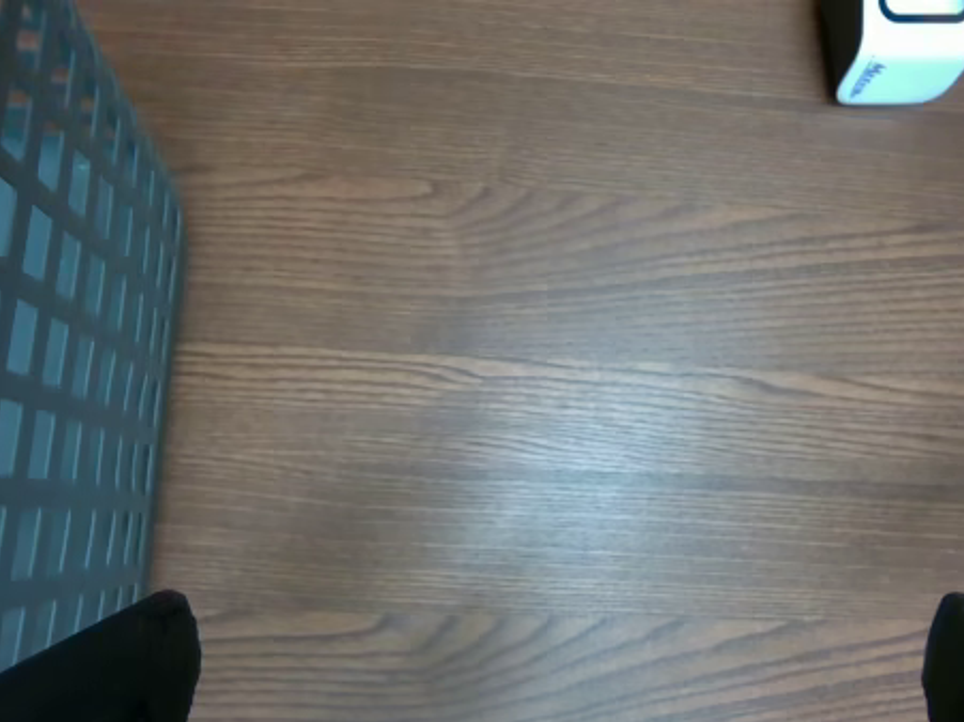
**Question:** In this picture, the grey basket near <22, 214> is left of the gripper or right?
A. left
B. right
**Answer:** A

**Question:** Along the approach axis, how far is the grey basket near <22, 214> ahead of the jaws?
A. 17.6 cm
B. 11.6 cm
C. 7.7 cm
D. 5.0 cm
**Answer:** A

